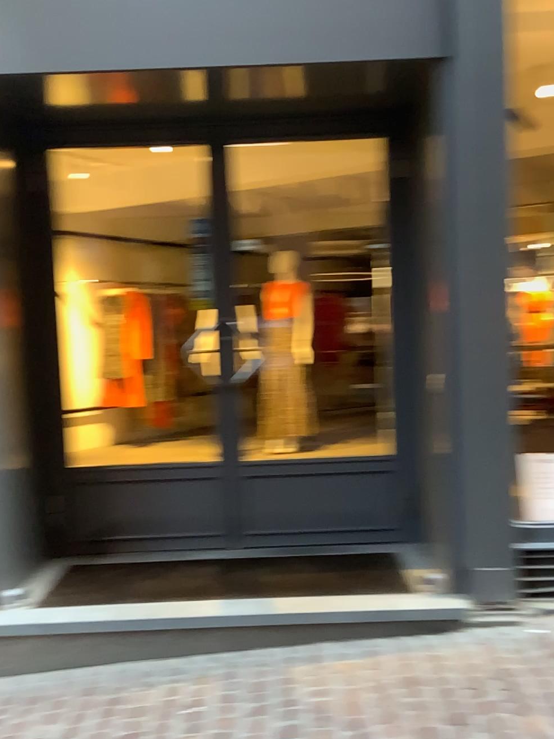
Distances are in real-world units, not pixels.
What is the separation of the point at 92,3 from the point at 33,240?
1.35 meters

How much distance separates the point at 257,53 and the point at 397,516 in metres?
2.43

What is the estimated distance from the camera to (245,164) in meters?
4.66

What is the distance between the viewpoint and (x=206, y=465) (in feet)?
15.4

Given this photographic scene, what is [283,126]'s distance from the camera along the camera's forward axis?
14.7 feet

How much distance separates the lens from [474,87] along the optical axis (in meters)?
3.62

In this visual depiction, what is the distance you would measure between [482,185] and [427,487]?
173 cm

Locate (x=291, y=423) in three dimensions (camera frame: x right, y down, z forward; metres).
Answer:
(0.08, 0.28, 4.73)

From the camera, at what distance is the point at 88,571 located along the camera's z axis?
4.41m

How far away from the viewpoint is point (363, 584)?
13.2ft

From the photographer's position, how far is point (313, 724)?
9.63ft

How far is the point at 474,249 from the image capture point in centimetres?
366

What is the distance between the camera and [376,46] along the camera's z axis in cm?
367

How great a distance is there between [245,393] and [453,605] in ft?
5.20

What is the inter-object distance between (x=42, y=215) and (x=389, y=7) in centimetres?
205

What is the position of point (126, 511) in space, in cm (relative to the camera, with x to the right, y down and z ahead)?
(-79, 75, 470)

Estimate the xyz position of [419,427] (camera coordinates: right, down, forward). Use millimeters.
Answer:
(744, 303, 4698)

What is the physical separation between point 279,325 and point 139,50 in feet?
5.14
